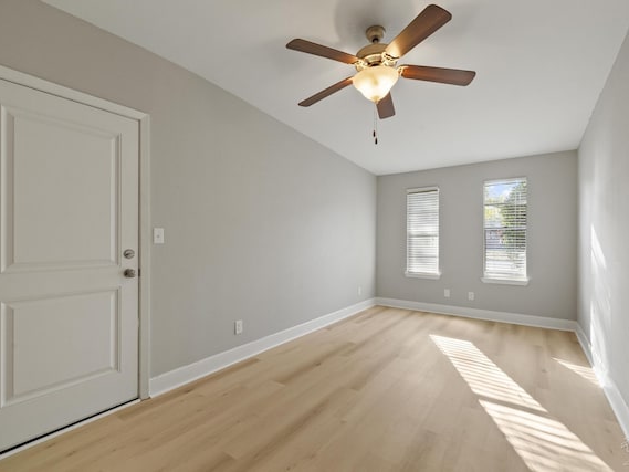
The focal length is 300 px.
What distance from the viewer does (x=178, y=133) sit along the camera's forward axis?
255 cm

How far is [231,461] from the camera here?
1654mm

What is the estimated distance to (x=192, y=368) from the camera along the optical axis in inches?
103

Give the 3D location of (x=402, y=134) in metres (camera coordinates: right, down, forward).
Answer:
(1.12, -1.27, 3.68)

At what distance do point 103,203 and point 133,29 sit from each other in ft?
3.97

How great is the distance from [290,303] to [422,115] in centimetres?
262

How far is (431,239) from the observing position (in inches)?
204

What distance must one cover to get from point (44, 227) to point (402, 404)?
2654 millimetres

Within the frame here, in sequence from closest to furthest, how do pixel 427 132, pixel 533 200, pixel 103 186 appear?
pixel 103 186 < pixel 427 132 < pixel 533 200

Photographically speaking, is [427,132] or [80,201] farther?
[427,132]

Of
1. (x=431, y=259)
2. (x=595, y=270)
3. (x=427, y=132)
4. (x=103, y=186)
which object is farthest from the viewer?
(x=431, y=259)

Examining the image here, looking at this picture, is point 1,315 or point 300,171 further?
point 300,171

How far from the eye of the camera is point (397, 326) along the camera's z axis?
4.20 m

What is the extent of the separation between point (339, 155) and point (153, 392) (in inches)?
147

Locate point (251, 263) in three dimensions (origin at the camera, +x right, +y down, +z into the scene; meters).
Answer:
(-0.65, 0.29, 3.17)

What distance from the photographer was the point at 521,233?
172 inches

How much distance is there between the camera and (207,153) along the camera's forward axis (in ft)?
9.05

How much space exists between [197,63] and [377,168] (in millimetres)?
3522

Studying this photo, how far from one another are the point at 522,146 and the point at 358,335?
3.41 meters

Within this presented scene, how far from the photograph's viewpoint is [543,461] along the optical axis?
5.17ft

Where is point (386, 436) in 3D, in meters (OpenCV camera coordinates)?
(0.45, 1.24, 1.82)

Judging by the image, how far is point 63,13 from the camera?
6.41ft

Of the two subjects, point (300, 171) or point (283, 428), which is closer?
point (283, 428)
